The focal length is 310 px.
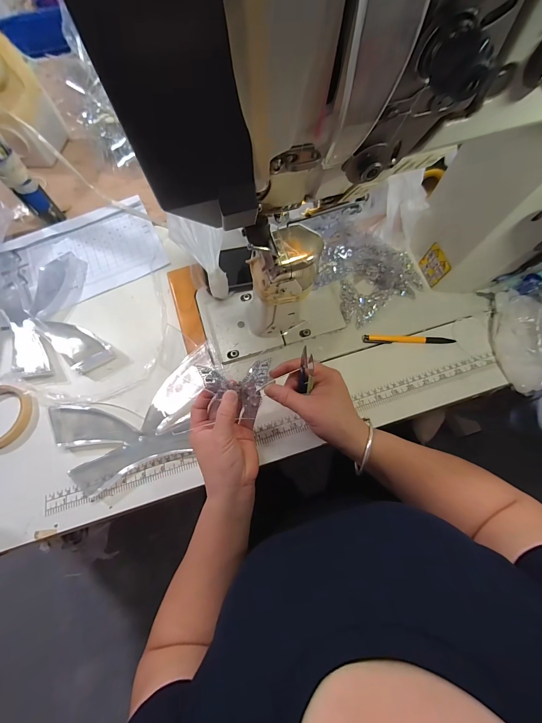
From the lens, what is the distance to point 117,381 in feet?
1.524

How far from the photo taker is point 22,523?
39.5cm

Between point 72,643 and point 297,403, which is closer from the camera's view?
point 297,403

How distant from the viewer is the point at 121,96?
12.5 cm

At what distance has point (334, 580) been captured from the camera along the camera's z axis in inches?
10.62

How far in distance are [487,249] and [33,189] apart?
714mm

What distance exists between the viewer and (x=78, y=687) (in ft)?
3.033

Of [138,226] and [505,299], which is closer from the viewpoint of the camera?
[505,299]

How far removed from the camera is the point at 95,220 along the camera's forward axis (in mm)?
593

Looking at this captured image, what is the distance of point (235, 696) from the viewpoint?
194 millimetres

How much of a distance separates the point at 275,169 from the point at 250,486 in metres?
0.304

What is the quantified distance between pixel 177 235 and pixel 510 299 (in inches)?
19.74

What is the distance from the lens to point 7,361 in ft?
1.577

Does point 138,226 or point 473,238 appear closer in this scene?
point 473,238

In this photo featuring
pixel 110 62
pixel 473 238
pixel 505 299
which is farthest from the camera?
pixel 505 299

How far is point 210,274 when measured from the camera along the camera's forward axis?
0.424 metres

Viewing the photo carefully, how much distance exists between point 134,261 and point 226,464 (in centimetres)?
41.7

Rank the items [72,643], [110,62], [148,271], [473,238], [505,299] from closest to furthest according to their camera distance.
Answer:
1. [110,62]
2. [473,238]
3. [505,299]
4. [148,271]
5. [72,643]

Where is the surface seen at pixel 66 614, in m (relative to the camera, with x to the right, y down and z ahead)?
(-0.621, 0.764, 0.961)

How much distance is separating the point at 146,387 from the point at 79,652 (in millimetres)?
1029

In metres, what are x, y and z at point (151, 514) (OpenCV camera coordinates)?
(-0.386, 0.489, 1.010)

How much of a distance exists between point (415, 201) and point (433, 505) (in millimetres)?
379

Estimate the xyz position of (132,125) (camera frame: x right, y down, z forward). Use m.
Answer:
(-0.063, -0.107, 0.136)
